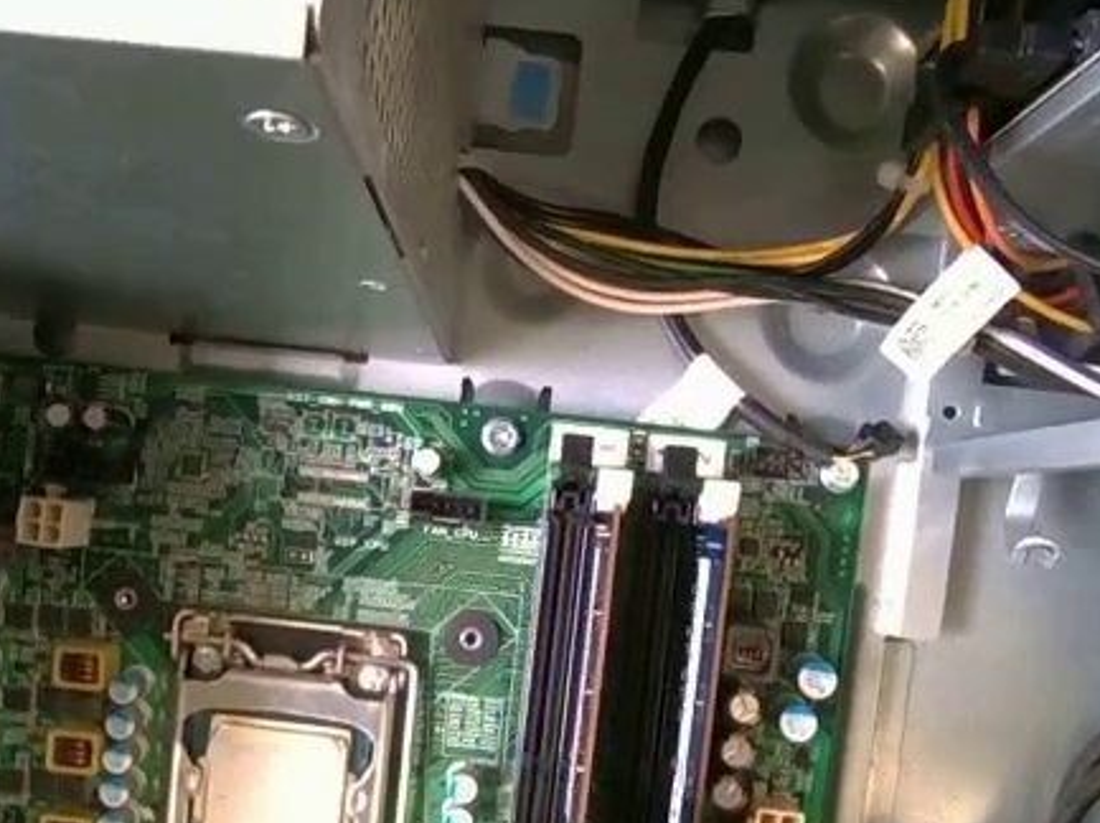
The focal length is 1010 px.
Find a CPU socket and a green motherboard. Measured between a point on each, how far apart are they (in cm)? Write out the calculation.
CPU socket: at (298, 712), depth ≈ 21.3 cm
Green motherboard: at (31, 542), depth ≈ 20.4 cm
Offset across the image ≈ 6.4 cm
Depth offset = 21.3 - 20.4 = 0.9 cm
Distance = sqrt(offset across the image^2 + depth offset^2) = sqrt(6.4^2 + 0.9^2) = 6.5 cm
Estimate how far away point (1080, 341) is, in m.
0.197
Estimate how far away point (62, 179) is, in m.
0.108
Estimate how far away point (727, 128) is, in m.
0.220
